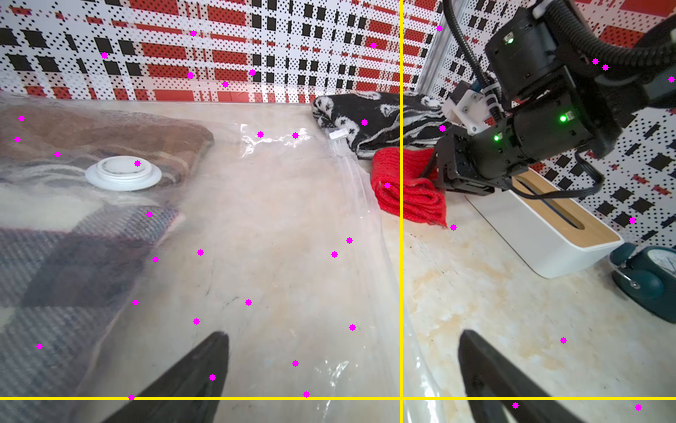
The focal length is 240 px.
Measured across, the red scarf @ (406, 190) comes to 0.092m.
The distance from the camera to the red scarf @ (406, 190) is 0.339m.
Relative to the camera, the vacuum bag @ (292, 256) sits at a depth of 0.266m.
